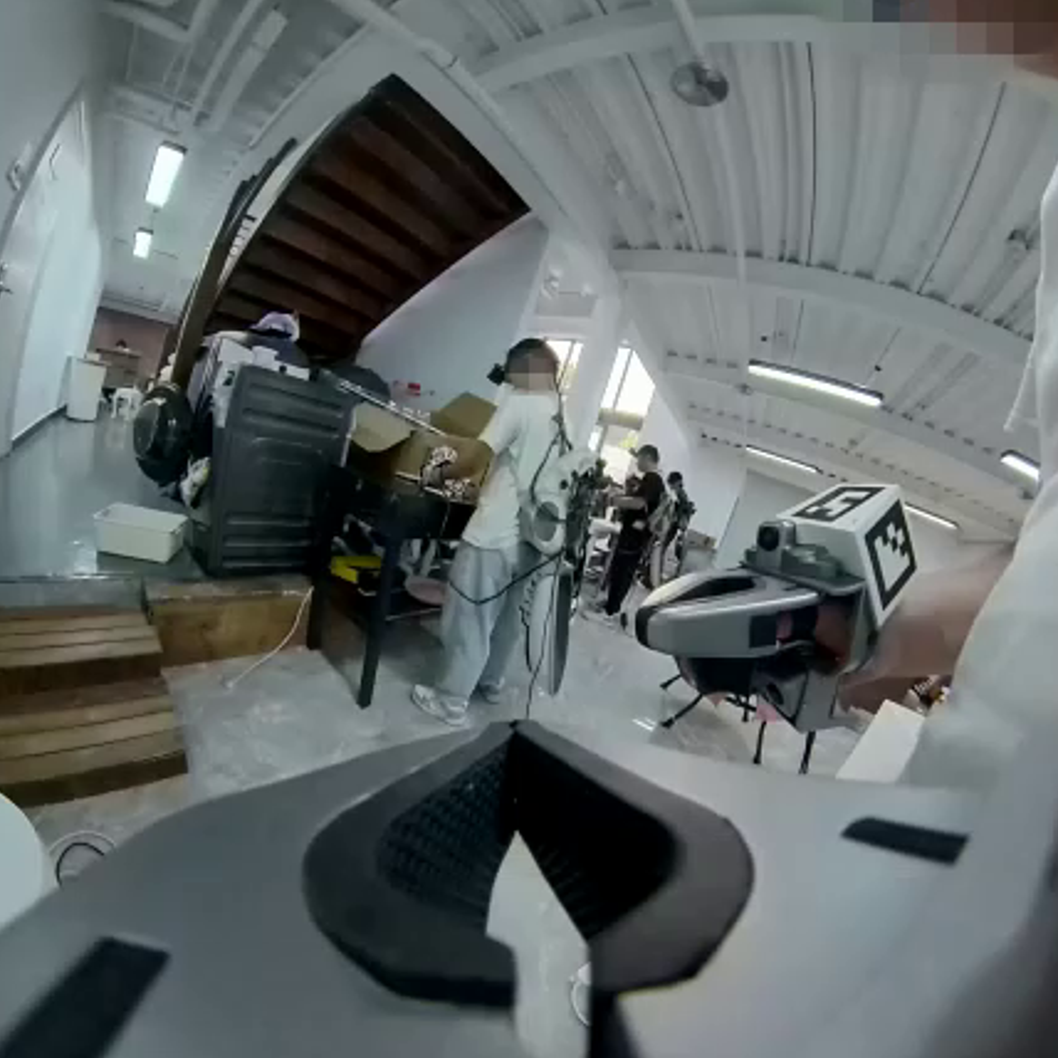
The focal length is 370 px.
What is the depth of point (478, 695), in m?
1.59
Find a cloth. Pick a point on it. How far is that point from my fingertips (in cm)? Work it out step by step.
Where the fingertips would meet: pixel (526, 700), depth ≈ 11.0 cm
Cloth: pixel (525, 428), depth ≈ 118.0 cm
Ahead = object depth - fingertip depth = 118.0 - 11.0 = 107.0 cm
Right of the fingertips ≈ 7.2 cm
Down from the fingertips ≈ -37.6 cm
Distance = sqrt(ahead^2 + right^2 + down^2) = sqrt(107.0^2 + 7.2^2 + (-37.6)^2) = 113.6 cm
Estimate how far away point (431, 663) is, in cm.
181.0
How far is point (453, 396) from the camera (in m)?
2.34
